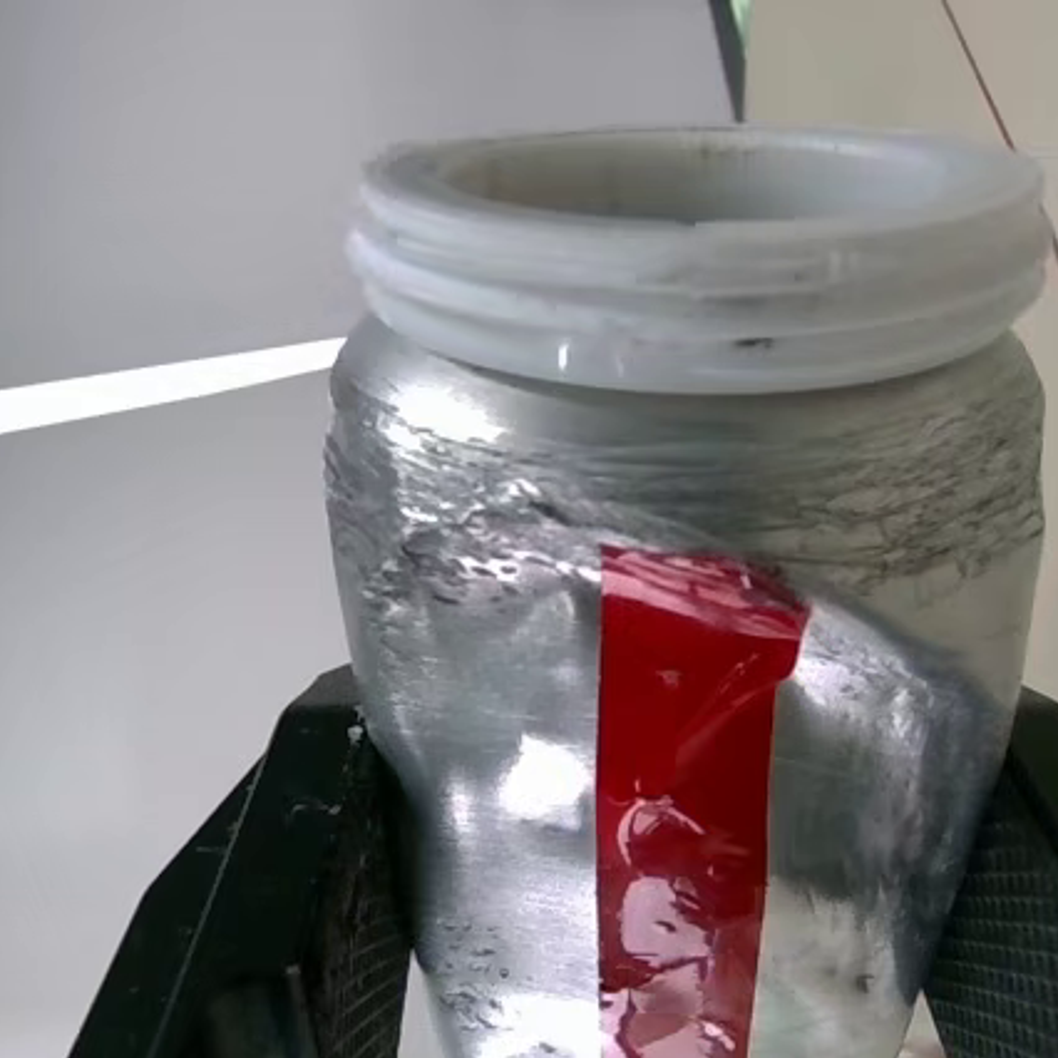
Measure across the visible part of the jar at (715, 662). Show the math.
Actual span ≈ 4.5 cm
Edge pixels: (353, 654), (1019, 670)
Apparent span = √((1019 − 353)² + (670 − 654)²) = 666 px
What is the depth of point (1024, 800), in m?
0.07
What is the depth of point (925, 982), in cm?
7.9
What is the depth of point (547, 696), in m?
0.06
